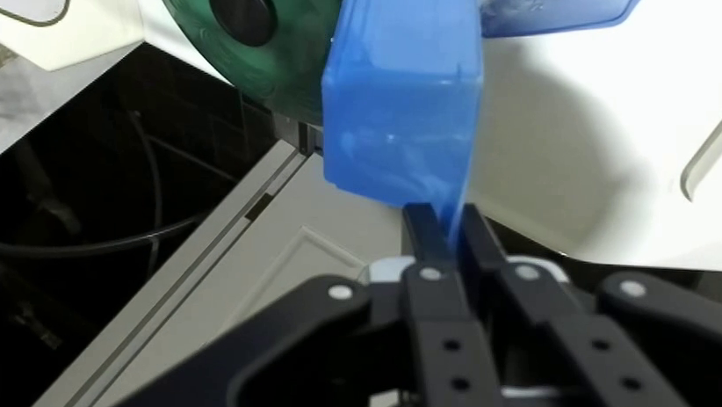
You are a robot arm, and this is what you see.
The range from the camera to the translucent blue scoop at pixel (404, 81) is sixteen centimetres.
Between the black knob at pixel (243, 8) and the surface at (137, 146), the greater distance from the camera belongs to the surface at (137, 146).
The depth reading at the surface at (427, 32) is seventeen centimetres.
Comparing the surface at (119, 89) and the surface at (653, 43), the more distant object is the surface at (119, 89).
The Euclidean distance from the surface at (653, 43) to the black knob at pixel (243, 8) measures twenty-five centimetres.
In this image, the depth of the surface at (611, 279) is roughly thirteen centimetres.
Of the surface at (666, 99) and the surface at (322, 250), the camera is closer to the surface at (666, 99).
